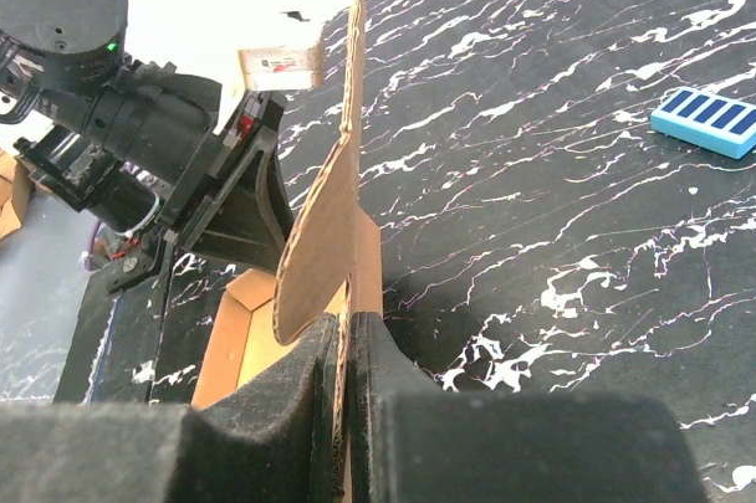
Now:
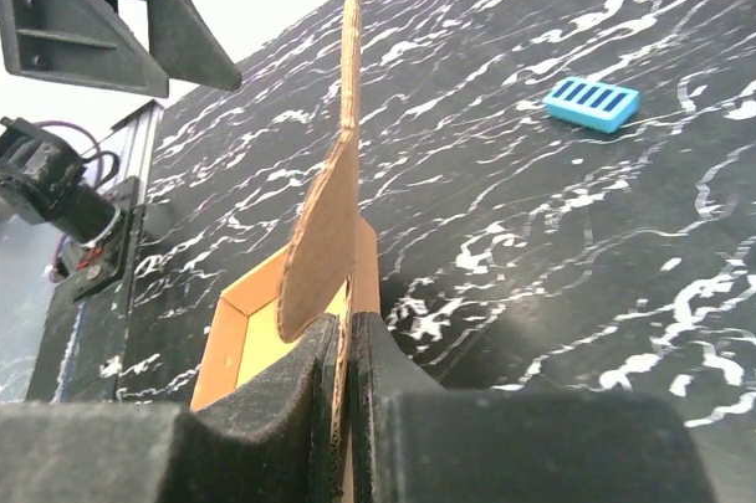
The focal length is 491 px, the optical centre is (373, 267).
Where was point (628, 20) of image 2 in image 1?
out of view
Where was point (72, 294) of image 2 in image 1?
[107, 286]
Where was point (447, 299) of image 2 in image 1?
[527, 344]
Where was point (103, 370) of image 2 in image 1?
[136, 375]
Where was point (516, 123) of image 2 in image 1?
[614, 137]
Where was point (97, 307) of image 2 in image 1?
[132, 303]
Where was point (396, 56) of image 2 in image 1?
[466, 48]
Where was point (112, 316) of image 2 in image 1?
[147, 314]
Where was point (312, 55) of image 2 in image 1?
[371, 41]
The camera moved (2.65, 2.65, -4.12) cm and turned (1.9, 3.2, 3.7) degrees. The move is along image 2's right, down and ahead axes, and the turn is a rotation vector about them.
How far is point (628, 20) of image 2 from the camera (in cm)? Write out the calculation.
In image 1: out of view, so can't triangulate
Depth by eye: about 39.5 cm
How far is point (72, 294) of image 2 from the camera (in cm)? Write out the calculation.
In image 1: (107, 286)
Lens distortion: small
Without the rotation = (107, 286) rotated by (-1.9, -3.2, -3.7) degrees = (72, 322)
Disparity in y = 322 - 294 = 28 px
Pixels from centre = 322 - 267 = 55 px
Depth = (focal length * move down - pixels from centre * move ahead) / disparity = (491 * 2.65 - 55 * (-4.12)) / 28 = (1301.15 - (-226.6)) / 28 = 1527.75 / 28 = 54.6 cm
